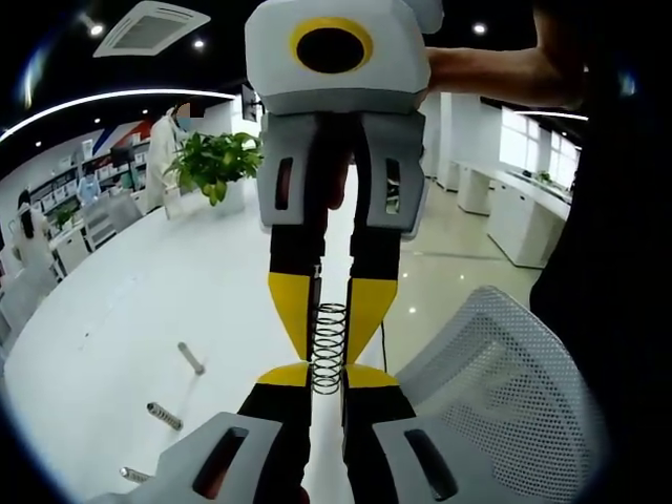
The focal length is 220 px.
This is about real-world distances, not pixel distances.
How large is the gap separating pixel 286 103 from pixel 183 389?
323mm

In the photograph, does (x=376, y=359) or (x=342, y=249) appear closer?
(x=376, y=359)

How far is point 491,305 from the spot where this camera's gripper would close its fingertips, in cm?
13.0

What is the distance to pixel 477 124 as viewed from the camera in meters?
3.323

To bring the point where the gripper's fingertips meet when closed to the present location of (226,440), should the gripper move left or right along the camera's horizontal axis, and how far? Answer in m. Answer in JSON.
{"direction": "left", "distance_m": 0.033}

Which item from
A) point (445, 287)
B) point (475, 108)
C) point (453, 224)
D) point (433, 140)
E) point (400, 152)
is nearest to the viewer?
point (400, 152)

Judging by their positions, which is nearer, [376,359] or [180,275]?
[376,359]

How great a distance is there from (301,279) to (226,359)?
0.244 meters

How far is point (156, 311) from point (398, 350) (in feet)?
3.916

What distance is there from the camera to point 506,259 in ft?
6.255

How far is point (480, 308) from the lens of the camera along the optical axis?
14.9cm

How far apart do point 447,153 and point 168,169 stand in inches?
193.01

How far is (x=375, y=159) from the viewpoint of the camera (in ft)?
0.305

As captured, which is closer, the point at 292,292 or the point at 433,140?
the point at 292,292

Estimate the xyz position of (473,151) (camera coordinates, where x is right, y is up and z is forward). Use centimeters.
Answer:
(310.2, 239.9, 365.8)

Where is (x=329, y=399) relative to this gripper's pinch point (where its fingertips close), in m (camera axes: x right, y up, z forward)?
(-0.005, -0.098, 0.104)

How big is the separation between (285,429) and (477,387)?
20.1cm

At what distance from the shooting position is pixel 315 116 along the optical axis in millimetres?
92

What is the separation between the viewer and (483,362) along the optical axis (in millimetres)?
147

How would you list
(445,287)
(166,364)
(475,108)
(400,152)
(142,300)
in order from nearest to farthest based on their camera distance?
(400,152) < (166,364) < (142,300) < (445,287) < (475,108)

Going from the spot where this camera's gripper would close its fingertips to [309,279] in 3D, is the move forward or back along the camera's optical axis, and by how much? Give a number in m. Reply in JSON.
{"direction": "back", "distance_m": 0.017}

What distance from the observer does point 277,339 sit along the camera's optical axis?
0.296 meters

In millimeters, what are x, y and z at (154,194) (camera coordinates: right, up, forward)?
(-1114, 427, 1038)

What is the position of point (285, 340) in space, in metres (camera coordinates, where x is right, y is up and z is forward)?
(-0.064, -0.110, 0.294)

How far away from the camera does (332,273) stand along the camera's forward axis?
429mm

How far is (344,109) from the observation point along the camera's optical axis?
0.289 feet

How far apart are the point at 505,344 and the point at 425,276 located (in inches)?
69.17
